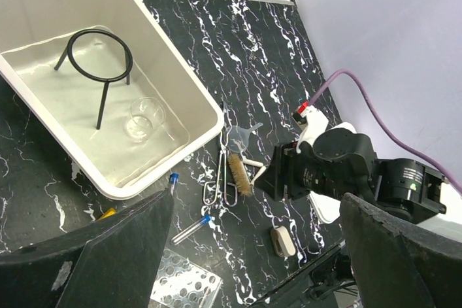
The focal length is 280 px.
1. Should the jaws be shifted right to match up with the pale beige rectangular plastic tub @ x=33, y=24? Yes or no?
no
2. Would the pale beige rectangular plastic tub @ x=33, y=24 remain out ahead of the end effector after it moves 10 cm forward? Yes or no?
yes
